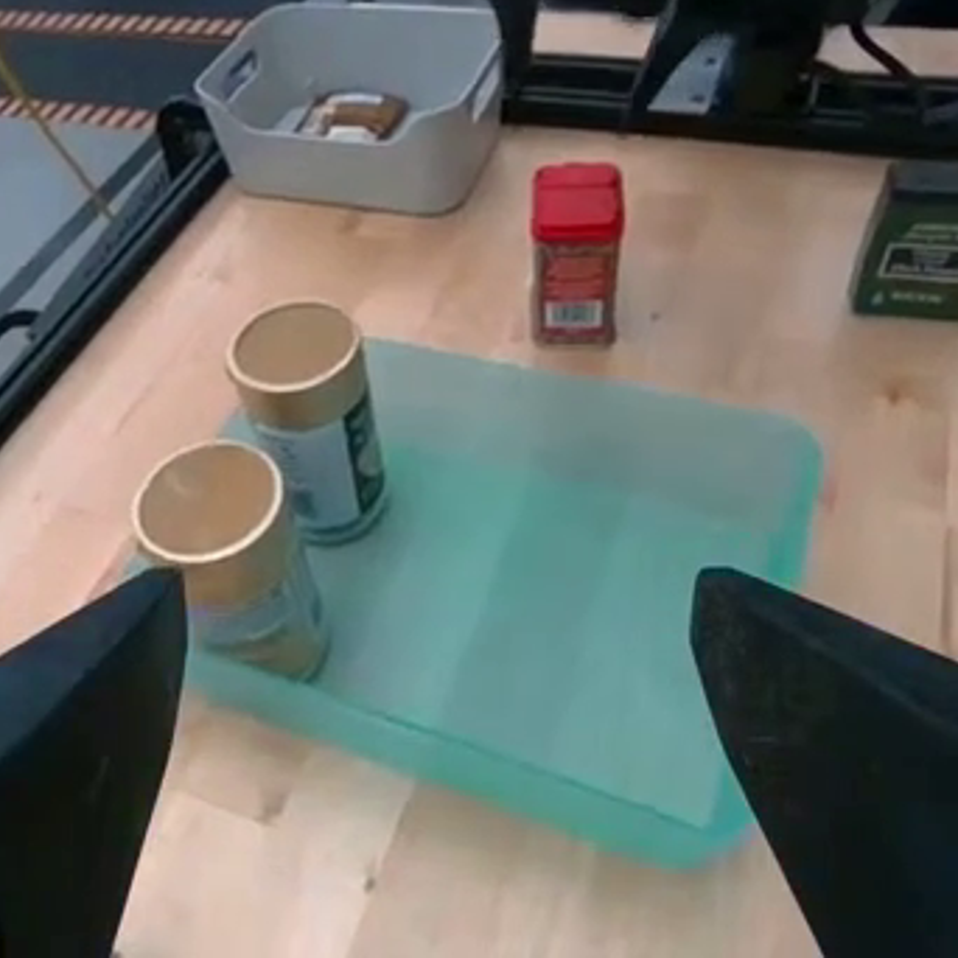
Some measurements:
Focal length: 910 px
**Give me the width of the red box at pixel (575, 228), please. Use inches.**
1.6

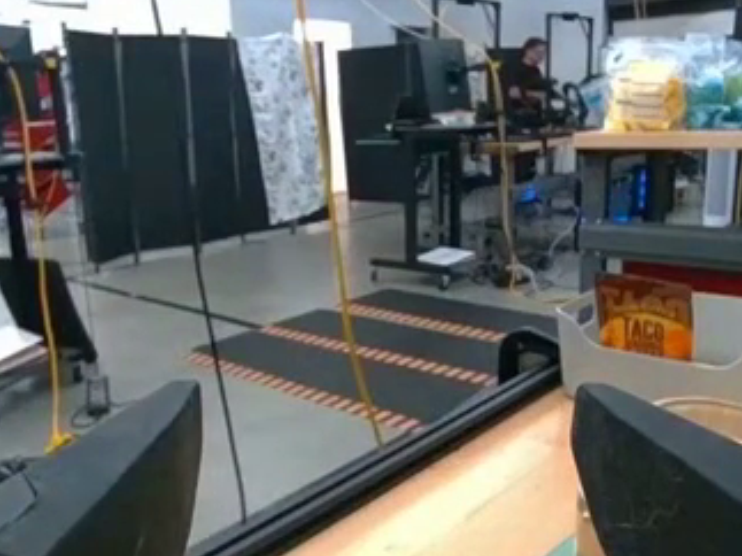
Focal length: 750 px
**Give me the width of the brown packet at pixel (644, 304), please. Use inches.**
2.9

